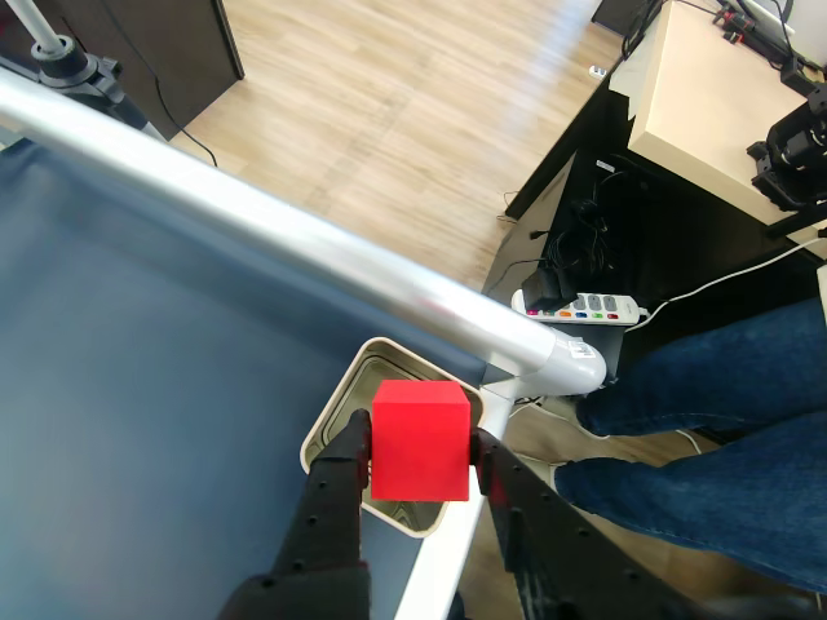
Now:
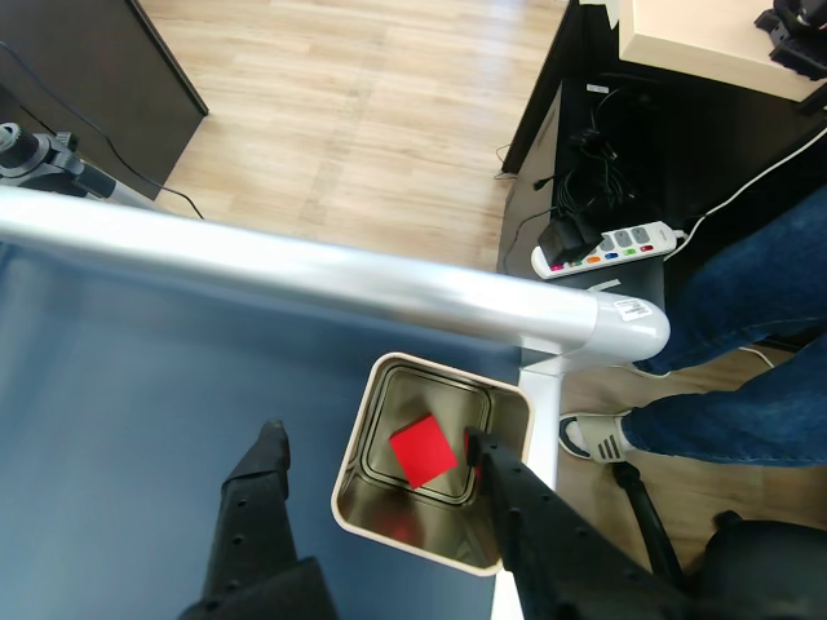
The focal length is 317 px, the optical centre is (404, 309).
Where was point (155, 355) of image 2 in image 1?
[150, 290]
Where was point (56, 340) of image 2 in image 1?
[55, 250]
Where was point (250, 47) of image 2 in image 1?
[301, 29]
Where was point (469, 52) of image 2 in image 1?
[503, 99]
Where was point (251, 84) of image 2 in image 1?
[293, 64]
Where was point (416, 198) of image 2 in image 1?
[421, 215]
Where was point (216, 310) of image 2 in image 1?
[221, 264]
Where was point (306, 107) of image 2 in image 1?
[340, 102]
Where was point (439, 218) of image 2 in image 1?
[437, 240]
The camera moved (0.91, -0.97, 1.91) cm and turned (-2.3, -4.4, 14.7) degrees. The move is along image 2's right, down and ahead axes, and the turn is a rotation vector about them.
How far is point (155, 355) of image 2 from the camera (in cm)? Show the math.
Same point in image 1: (150, 290)
Lens distortion: small
Without the rotation = (150, 290) rotated by (2.3, 4.4, -14.7) degrees = (189, 337)
Parallax in x = 189 - 155 = 34 px
Pixels from centre = 189 - 404 = -215 px
Depth = (focal length · move right - pixels from centre · move ahead) / parallax = (317 · 0.91 - (-215) · 1.91) / 34 = (288.47 - (-410.65)) / 34 = 699.12 / 34 = 20.6 cm
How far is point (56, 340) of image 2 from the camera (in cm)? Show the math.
Same point in image 1: (55, 250)
Lens distortion: small
Without the rotation = (55, 250) rotated by (2.3, 4.4, -14.7) degrees = (99, 323)
Parallax in x = 99 - 56 = 43 px
Pixels from centre = 99 - 404 = -305 px
Depth = (focal length · move right - pixels from centre · move ahead) / parallax = (317 · 0.91 - (-305) · 1.91) / 43 = (288.47 - (-582.55)) / 43 = 871.02 / 43 = 20.3 cm
